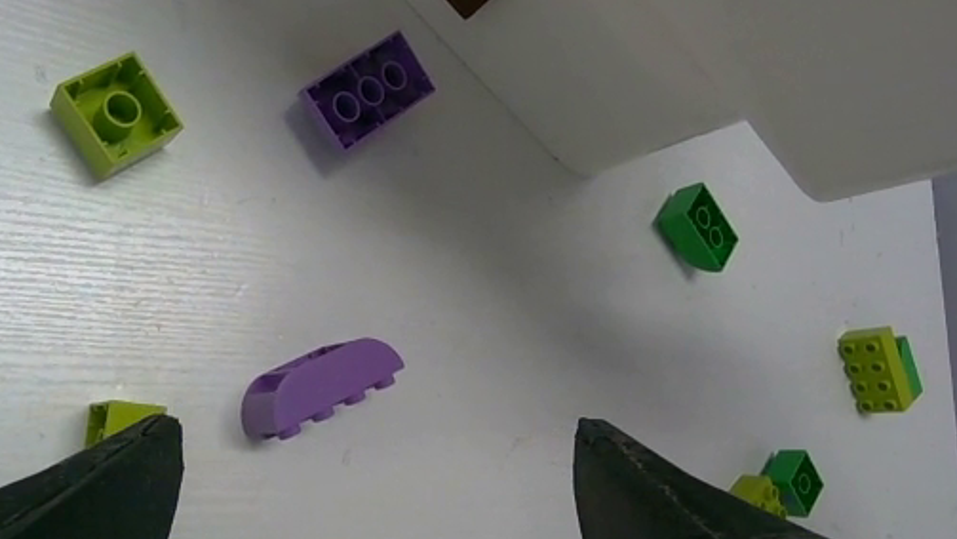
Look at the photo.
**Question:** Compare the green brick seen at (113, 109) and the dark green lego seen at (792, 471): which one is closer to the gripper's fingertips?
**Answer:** the green brick

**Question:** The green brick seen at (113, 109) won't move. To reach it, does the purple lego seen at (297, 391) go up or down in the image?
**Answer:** up

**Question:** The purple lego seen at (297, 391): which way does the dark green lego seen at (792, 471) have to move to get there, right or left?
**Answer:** left

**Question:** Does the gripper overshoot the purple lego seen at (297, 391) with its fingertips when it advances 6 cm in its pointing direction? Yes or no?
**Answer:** no

